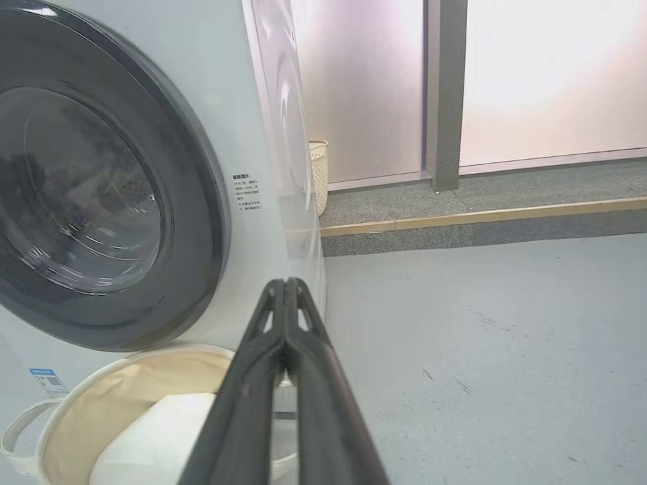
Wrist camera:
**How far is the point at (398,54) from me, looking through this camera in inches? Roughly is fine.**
48 inches.

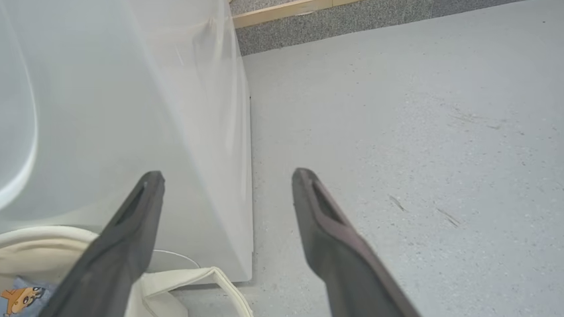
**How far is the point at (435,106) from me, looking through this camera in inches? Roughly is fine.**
26 inches.

